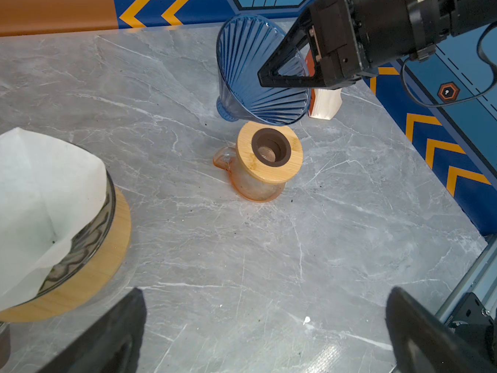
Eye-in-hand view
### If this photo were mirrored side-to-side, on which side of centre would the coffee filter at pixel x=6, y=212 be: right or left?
right

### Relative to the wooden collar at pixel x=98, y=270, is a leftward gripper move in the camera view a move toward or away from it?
toward

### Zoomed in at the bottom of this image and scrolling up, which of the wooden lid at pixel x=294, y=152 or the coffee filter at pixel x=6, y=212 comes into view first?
the coffee filter

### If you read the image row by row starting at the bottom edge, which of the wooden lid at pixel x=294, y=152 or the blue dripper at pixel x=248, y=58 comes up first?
the wooden lid

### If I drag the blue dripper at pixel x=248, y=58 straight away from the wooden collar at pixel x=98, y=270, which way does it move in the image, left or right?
right

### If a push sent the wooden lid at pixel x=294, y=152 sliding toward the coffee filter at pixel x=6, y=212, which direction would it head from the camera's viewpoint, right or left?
left

